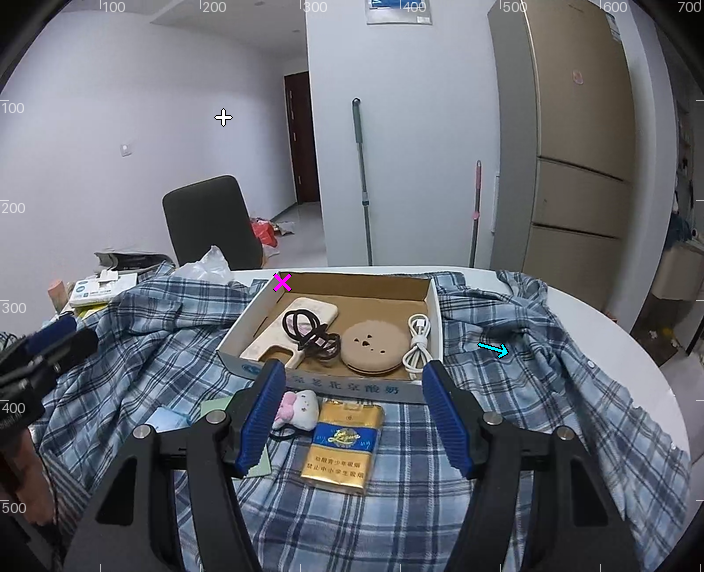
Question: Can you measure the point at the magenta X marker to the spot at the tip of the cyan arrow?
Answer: 345 mm

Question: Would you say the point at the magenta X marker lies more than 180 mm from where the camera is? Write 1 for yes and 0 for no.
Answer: 1

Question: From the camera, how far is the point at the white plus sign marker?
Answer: 2091 mm

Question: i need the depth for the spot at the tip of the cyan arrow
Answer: 294 mm

